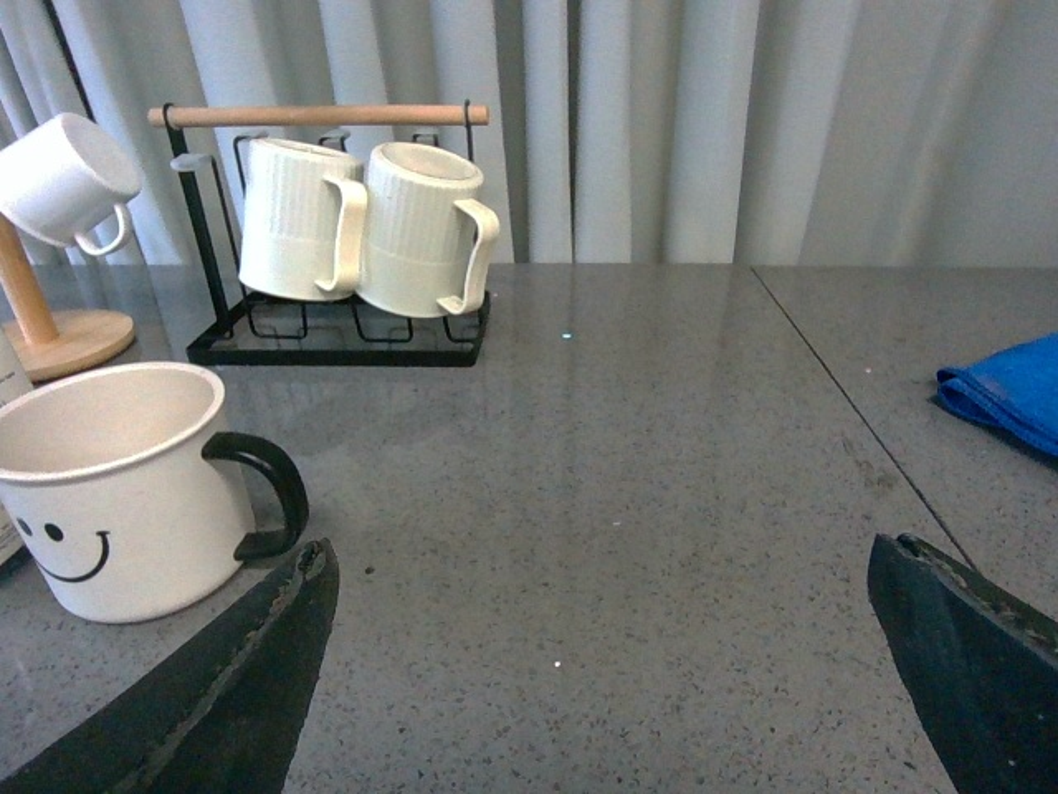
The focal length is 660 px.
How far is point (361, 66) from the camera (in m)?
0.634
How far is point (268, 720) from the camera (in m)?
0.078
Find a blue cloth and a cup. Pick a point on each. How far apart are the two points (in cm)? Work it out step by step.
Blue cloth: at (1007, 387), depth ≈ 41.0 cm
Cup: at (118, 487), depth ≈ 24.8 cm
Gap across the image ≈ 45.9 cm
Depth gap = 41.0 - 24.8 = 16.2 cm
Total distance = √(gap across the image² + depth gap²) = √(45.9² + 16.2²) = 48.7 cm
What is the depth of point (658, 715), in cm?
24.8
